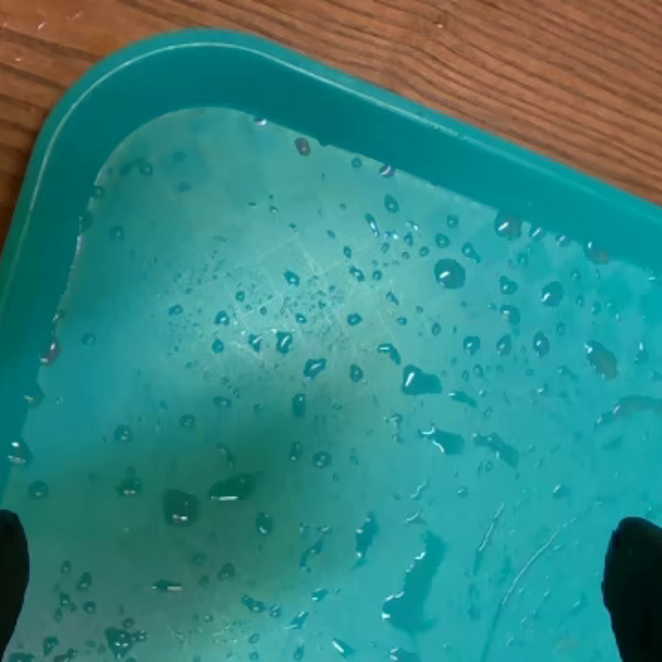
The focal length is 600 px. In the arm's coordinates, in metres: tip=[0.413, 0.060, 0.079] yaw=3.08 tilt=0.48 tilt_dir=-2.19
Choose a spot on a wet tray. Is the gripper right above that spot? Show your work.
Wet tray: pixel (365, 357)
Where the gripper would land: (237, 432)
Gap right in the image: about 0.040 m
Gap up in the image: about 0.021 m
Image right, in the arm's axes = (cos(yaw), sin(yaw)) = (cos(3.08), sin(3.08)) = (-0.998, 0.062)
Image up, in the arm's axes = (-sin(yaw), cos(yaw)) = (-0.062, -0.998)
Move = gap right * image right + gap up * image up = 0.040 * (-0.998, 0.062) + 0.021 * (-0.062, -0.998) = (-0.041, -0.018) m
New position = tip + move = (0.413, 0.060) + (-0.041, -0.018) = (0.372, 0.042) m
Distance to move = sqrt((-0.041)^2 + (-0.018)^2) = 0.045 m
Lined up (within 0.02 m)? 0.045 >= 0.02, so no
